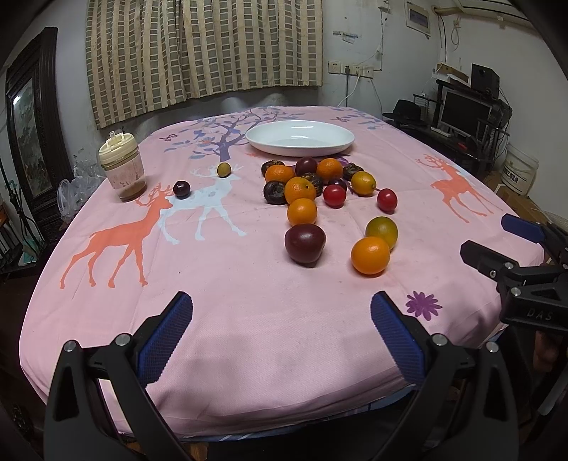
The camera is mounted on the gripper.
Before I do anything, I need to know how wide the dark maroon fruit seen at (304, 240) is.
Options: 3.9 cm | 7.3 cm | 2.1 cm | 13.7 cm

3.9 cm

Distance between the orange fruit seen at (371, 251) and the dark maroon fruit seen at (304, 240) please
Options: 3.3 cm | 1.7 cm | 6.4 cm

6.4 cm

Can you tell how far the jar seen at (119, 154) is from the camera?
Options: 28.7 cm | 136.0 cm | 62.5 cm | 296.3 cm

28.7 cm

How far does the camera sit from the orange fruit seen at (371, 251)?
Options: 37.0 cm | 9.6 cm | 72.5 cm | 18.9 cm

18.9 cm

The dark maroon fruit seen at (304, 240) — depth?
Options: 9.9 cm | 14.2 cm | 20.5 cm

20.5 cm

